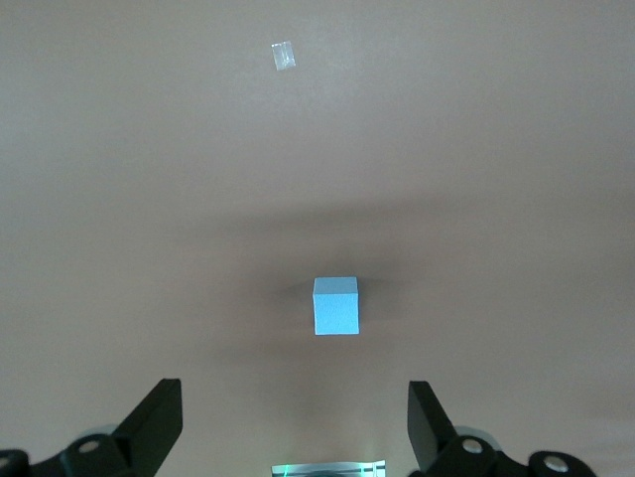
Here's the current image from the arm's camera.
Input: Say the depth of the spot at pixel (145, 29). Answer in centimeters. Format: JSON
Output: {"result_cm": 46.9}
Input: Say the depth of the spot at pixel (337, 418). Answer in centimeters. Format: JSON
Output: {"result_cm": 63.5}
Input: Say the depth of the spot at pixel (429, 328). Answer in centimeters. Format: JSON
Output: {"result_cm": 58.3}
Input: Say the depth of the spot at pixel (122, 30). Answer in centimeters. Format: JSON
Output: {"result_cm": 47.0}
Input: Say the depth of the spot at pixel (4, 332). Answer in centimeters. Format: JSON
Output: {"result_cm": 59.8}
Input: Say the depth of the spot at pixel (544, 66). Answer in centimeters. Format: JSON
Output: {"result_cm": 47.3}
